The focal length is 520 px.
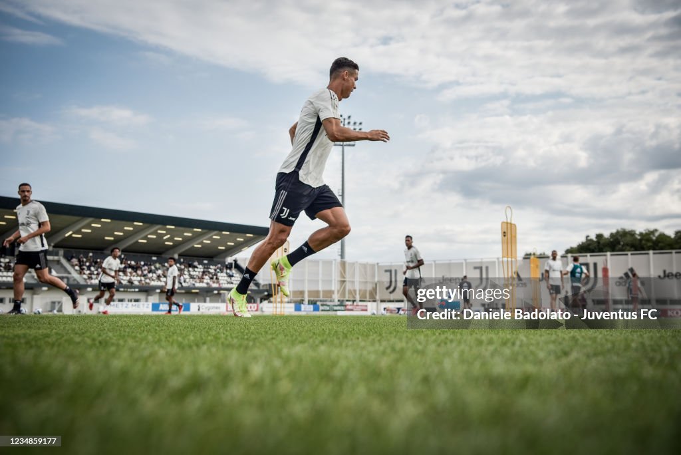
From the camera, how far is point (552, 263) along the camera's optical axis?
17453 mm

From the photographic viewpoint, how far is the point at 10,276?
36406mm

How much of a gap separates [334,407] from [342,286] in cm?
5499

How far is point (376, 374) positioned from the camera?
6.25 ft

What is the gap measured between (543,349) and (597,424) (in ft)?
5.79

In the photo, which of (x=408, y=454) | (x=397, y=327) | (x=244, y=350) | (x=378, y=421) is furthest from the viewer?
(x=397, y=327)

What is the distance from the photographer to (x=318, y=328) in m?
5.08

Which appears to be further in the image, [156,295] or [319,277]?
[319,277]

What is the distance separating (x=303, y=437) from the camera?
1.08 metres

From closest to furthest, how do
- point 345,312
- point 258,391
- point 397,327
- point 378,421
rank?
point 378,421 < point 258,391 < point 397,327 < point 345,312

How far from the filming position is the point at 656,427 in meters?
1.16

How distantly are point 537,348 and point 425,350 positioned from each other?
68cm

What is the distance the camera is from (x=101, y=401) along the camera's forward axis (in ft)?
4.60

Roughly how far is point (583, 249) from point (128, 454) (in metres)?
78.2

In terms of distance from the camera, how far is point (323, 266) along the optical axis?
54.9 meters

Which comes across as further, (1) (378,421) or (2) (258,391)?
(2) (258,391)

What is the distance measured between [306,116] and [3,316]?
617 centimetres

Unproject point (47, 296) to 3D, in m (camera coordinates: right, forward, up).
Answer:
(-21.49, 38.03, -5.05)

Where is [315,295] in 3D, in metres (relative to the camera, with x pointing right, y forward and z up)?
(-2.61, 54.16, -7.12)

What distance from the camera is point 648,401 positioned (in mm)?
1441

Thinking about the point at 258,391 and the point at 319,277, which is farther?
the point at 319,277

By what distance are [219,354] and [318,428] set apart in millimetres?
1442

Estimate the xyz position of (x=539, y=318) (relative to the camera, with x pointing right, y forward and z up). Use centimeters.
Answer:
(196, 510, -89)
